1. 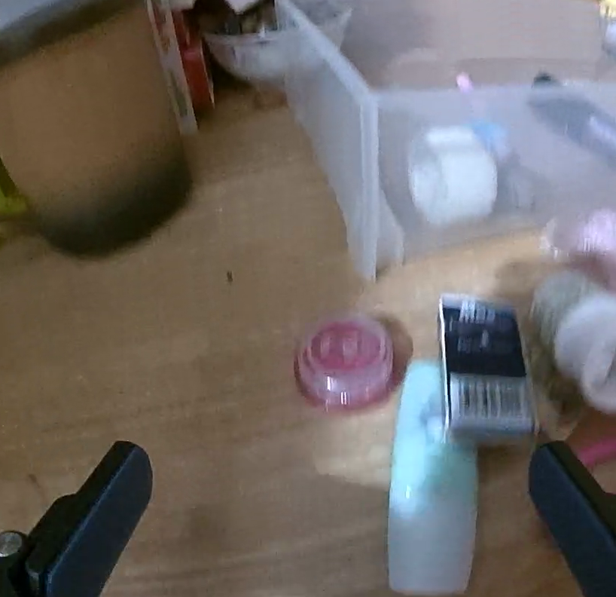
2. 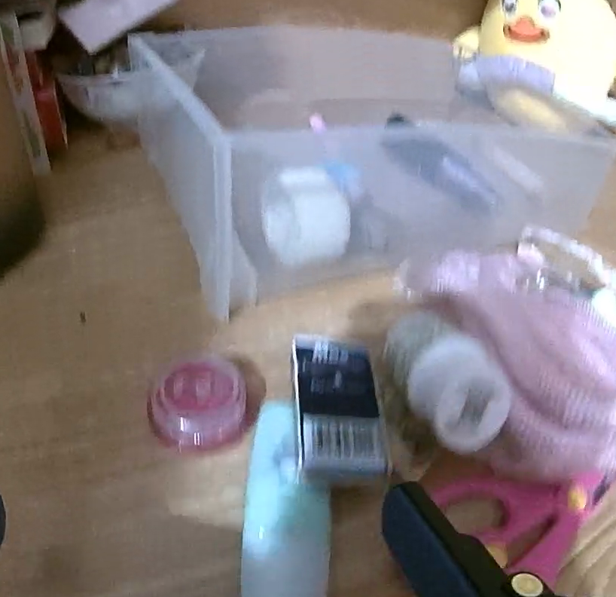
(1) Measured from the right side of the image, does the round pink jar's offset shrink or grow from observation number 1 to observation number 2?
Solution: Grow.
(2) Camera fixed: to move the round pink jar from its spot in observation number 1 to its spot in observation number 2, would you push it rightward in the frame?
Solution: No.
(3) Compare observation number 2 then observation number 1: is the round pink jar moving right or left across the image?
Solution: Right.
